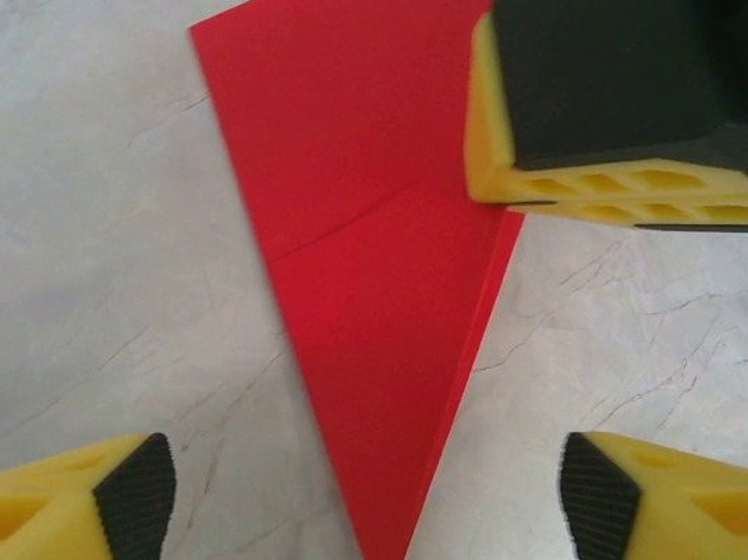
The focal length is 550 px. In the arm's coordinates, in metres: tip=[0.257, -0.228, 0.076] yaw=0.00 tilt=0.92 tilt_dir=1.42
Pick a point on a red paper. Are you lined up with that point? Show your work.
Red paper: pixel (336, 73)
Where the gripper would land if lowered vertically: (322, 482)
Error right in the picture ≈ 0.001 m
Error up in the picture ≈ 0.136 m
Picture right, in the arm's axes = (cos(yaw), sin(yaw)) = (cos(0.00), sin(0.00)) = (1.000, 0.000)
Picture up, in the arm's axes = (-sin(yaw), cos(yaw)) = (0.000, 1.000)
Move = error right × picture right + error up × picture up = 0.001 × (1.000, 0.000) + 0.136 × (0.000, 1.000) = (0.001, 0.136) m
New position = tip + move = (0.257, -0.228) + (0.001, 0.136) = (0.258, -0.092) m
Length of the move = √(0.001² + 0.136²) = 0.136 m
Lined up (within 0.02 m)? 0.136 ≥ 0.02, so no
